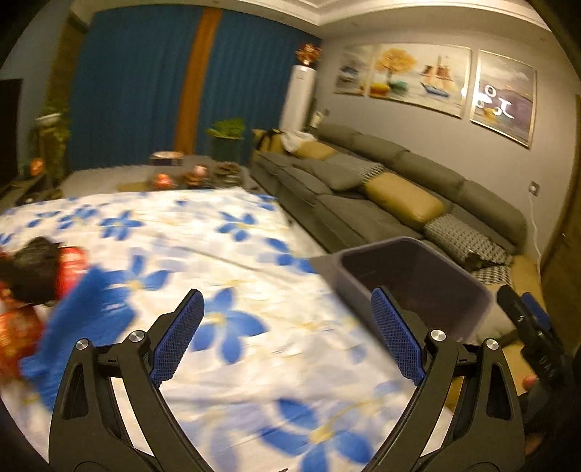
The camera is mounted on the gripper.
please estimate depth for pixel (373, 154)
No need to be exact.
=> 2.0 m.
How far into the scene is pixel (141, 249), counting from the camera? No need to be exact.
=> 0.3 m.
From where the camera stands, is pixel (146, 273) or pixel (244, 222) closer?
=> Pixel (146, 273).
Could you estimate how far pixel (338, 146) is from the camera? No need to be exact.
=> 2.4 m.
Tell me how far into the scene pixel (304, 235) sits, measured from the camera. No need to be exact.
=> 1.7 m.
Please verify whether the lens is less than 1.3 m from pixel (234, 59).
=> No.
